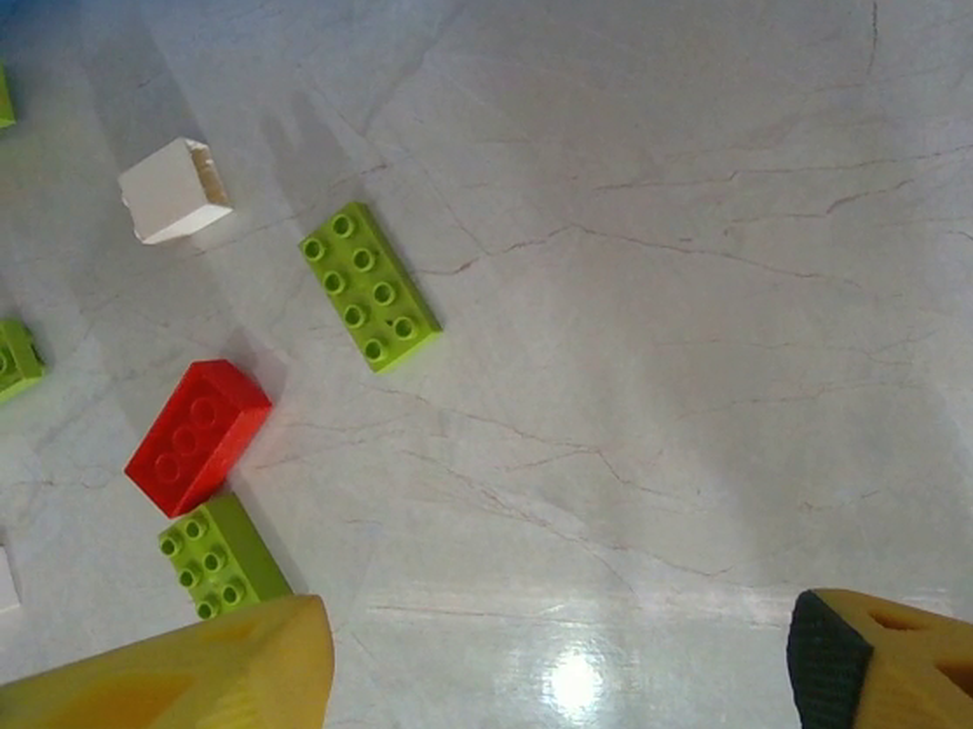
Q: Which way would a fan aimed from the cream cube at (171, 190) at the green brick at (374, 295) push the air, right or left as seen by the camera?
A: right
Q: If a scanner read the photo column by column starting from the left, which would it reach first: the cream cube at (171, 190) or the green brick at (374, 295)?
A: the cream cube
